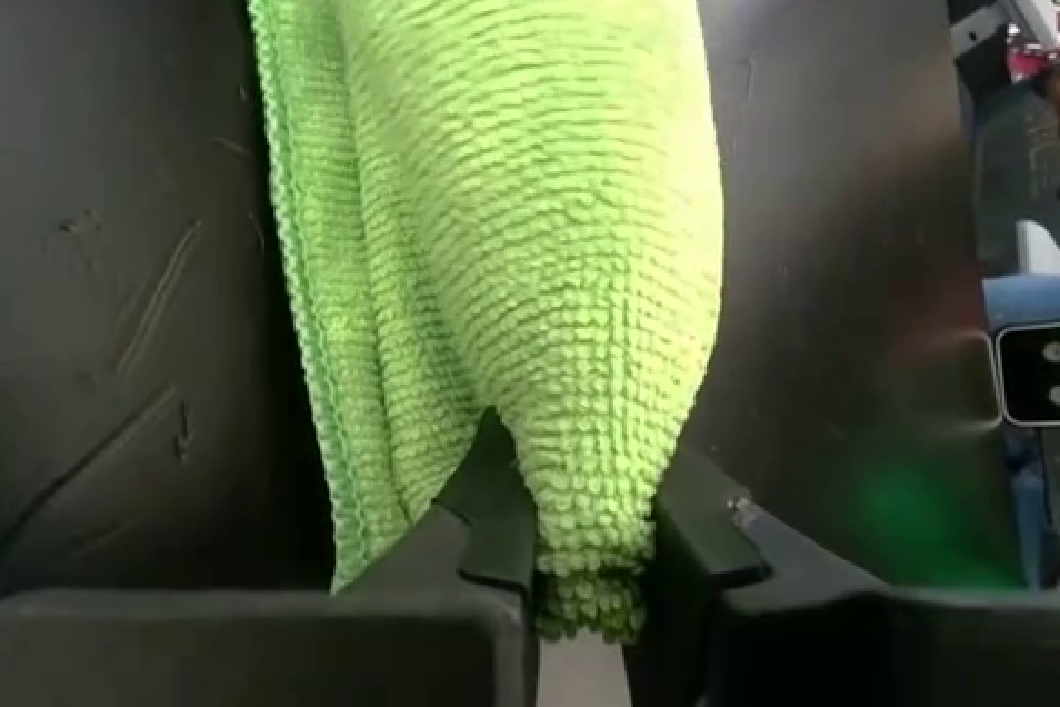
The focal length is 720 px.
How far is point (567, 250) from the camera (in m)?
0.085
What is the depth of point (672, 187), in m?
0.089
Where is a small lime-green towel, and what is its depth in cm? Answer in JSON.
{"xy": [483, 70], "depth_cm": 8.9}
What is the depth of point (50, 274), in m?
0.088
